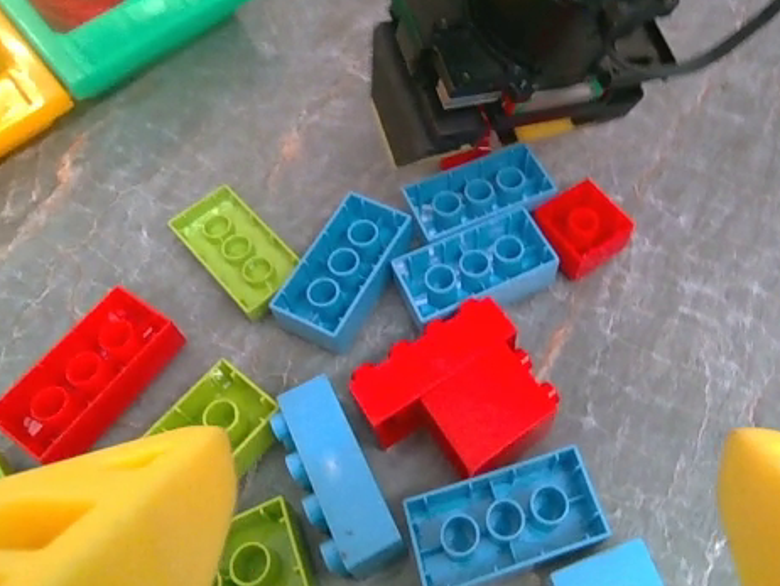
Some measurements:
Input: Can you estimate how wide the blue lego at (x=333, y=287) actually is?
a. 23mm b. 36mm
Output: b
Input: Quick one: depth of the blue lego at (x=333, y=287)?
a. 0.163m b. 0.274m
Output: b
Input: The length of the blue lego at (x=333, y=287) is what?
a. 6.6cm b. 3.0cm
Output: a
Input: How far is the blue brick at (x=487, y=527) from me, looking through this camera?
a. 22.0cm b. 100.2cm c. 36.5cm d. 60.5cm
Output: a
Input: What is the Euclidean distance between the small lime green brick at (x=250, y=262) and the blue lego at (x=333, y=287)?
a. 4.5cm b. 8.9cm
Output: a
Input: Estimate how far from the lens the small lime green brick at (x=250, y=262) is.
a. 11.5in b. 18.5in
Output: a
